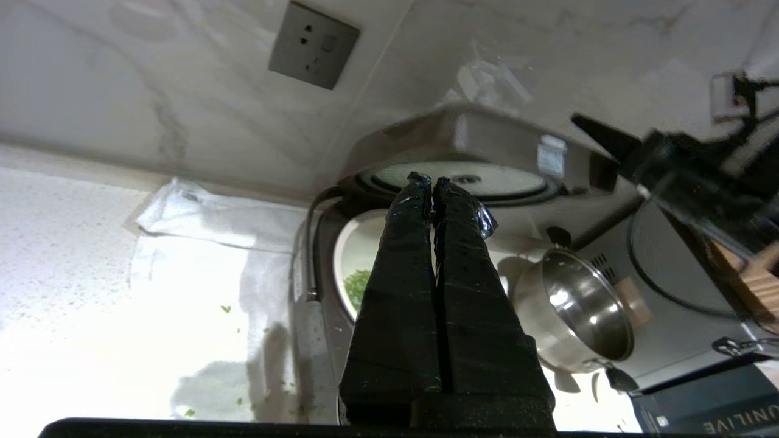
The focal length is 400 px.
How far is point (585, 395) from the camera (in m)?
0.827
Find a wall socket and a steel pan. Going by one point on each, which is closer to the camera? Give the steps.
Wall socket: at (313, 46), depth ~ 50.5 cm
Steel pan: at (579, 311), depth ~ 88.5 cm
Depths: 50.5 < 88.5
Closer: wall socket
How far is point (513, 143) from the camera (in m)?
0.336
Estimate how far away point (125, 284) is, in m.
0.517
